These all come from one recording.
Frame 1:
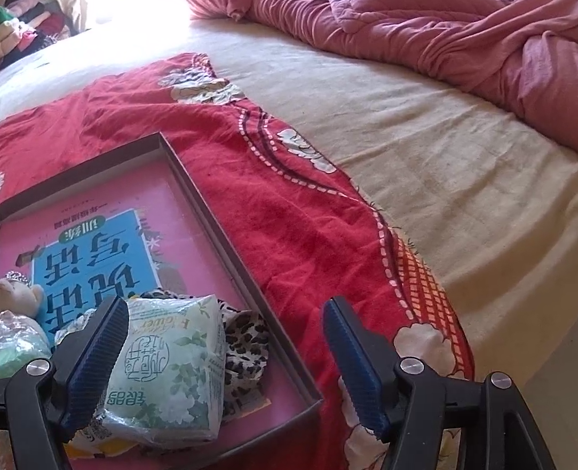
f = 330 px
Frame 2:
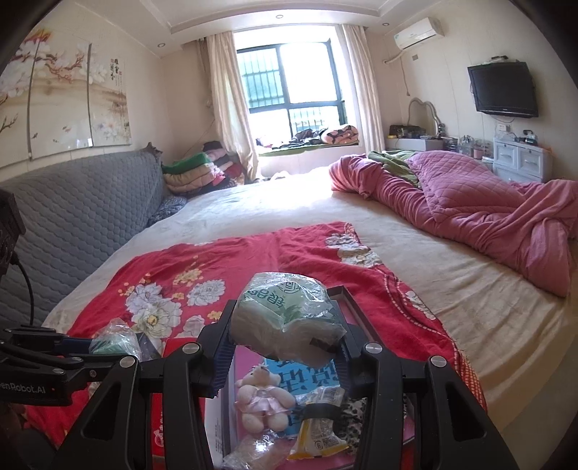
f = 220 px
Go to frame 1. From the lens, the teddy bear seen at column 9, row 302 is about 167 millimetres away.
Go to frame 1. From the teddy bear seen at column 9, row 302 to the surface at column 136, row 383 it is 135 millimetres.
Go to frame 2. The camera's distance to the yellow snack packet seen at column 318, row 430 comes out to 171 millimetres.
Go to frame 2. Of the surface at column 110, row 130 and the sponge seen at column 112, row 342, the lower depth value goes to the sponge seen at column 112, row 342.
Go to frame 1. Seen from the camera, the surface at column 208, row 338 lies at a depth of 150 millimetres.
